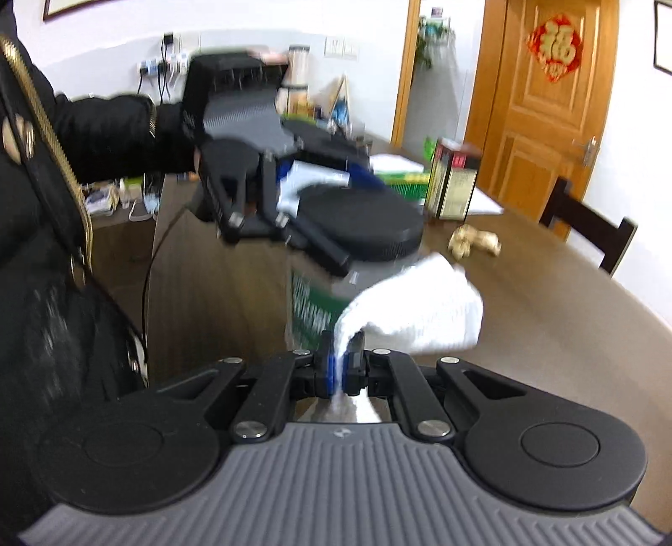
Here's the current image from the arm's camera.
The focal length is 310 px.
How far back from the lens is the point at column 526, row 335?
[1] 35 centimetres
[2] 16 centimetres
[1]
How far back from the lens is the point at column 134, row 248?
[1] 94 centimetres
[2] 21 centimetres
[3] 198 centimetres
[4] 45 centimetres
[1]
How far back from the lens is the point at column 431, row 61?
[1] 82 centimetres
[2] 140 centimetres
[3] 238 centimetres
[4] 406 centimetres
[3]
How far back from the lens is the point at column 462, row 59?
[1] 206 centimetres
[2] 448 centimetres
[1]
